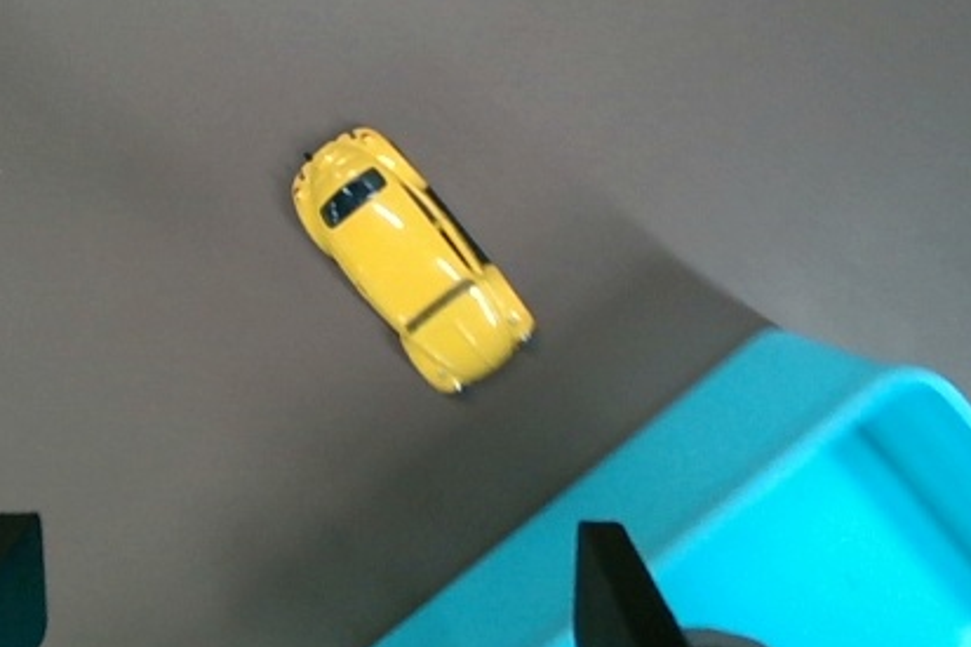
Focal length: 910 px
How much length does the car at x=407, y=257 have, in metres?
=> About 0.104 metres
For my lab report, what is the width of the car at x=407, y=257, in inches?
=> About 1.7 inches
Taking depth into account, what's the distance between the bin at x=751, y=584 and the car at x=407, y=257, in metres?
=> About 0.195 metres
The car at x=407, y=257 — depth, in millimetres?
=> About 321 millimetres
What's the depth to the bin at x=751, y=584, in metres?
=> About 0.359 metres
